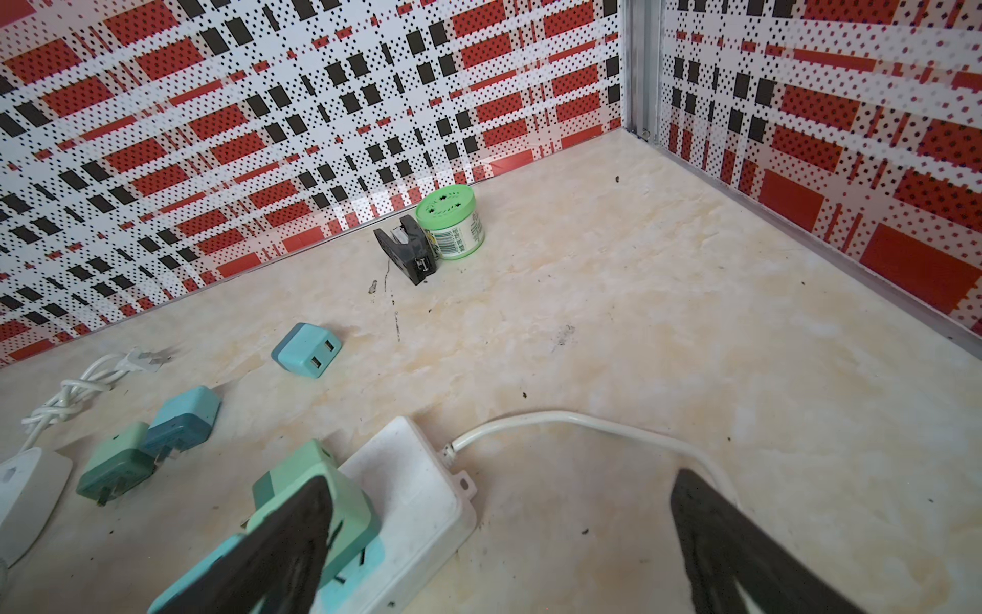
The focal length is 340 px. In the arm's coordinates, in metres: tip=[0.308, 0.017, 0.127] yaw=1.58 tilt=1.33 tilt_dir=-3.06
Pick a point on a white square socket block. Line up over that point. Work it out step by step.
White square socket block: at (421, 500)
Going straight down, the gripper lands at: (558, 594)
Gap right in the image ≈ -0.066 m
Gap up in the image ≈ 0.037 m
Image right, in the arm's axes = (cos(yaw), sin(yaw)) = (cos(1.58), sin(1.58)) = (-0.009, 1.000)
Image up, in the arm's axes = (-sin(yaw), cos(yaw)) = (-1.000, -0.009)
Move = gap right × image right + gap up × image up = -0.066 × (-0.009, 1.000) + 0.037 × (-1.000, -0.009) = (-0.036, -0.066) m
Goal = tip + move = (0.308, 0.017) + (-0.036, -0.066) = (0.272, -0.049) m
Length of the move = √((-0.036)² + (-0.066)²) = 0.075 m
Lined up before the move (within 0.02 m)? 0.075 ≥ 0.02, so no
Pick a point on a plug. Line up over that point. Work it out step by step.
Plug: at (308, 348)
Going straight down, the gripper lands at: (558, 594)
Gap right in the image ≈ -0.198 m
Gap up in the image ≈ 0.170 m
Image right, in the arm's axes = (cos(yaw), sin(yaw)) = (cos(1.58), sin(1.58)) = (-0.009, 1.000)
Image up, in the arm's axes = (-sin(yaw), cos(yaw)) = (-1.000, -0.009)
Move = gap right × image right + gap up × image up = -0.198 × (-0.009, 1.000) + 0.170 × (-1.000, -0.009) = (-0.168, -0.200) m
Goal = tip + move = (0.308, 0.017) + (-0.168, -0.200) = (0.140, -0.183) m
Length of the move = √((-0.168)² + (-0.200)²) = 0.261 m
Lined up before the move (within 0.02 m)? 0.261 ≥ 0.02, so no
